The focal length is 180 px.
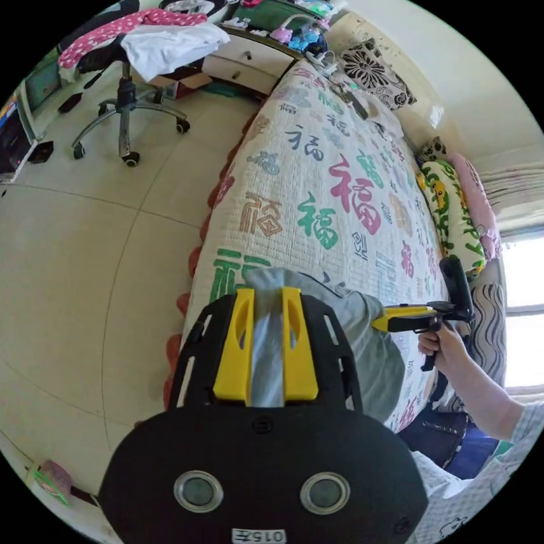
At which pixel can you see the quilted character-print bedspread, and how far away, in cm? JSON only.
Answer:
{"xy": [341, 183], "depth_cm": 46.9}

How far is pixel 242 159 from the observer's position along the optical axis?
0.379 meters

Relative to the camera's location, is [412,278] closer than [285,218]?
No

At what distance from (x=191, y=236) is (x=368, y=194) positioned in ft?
2.453

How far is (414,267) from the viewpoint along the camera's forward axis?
2.065 feet

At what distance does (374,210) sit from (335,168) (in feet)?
0.642

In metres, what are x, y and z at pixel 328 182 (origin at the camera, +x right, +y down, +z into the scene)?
(0.154, -0.244, 0.442)

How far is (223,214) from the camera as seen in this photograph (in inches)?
13.09

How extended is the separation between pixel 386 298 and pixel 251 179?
48.5cm

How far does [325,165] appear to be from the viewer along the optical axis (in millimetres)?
453

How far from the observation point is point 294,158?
406 millimetres

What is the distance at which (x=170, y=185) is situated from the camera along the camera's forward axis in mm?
748

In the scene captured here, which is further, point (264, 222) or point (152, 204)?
point (152, 204)

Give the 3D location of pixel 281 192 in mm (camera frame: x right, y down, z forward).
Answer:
(21, -172, 365)

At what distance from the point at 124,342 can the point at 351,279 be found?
889mm

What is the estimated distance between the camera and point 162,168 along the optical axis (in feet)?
2.413

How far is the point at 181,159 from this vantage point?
78.4 centimetres

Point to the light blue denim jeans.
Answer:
(367, 349)

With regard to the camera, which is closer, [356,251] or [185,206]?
[356,251]
